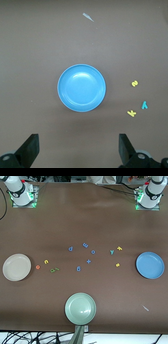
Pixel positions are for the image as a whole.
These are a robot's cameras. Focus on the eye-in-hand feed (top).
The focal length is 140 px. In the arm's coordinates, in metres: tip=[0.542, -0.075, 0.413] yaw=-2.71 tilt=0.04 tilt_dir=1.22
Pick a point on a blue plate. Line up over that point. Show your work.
Blue plate: at (81, 88)
Spot straight below the gripper: (88, 89)
Gap right in the image ~ -0.027 m
Gap up in the image ~ 0.005 m
Image right, in the arm's axes = (cos(yaw), sin(yaw)) = (cos(-2.71), sin(-2.71)) = (-0.908, -0.418)
Image up, in the arm's axes = (-sin(yaw), cos(yaw)) = (0.418, -0.908)
Move = gap right * image right + gap up * image up = -0.027 * (-0.908, -0.418) + 0.005 * (0.418, -0.908) = (0.027, 0.007) m
Target = tip + move = (0.542, -0.075) + (0.027, 0.007) = (0.569, -0.068) m
Distance to move = sqrt(0.027**2 + 0.007**2) = 0.028 m
Already lined up (within 0.02 m)? 0.028 >= 0.02, so no
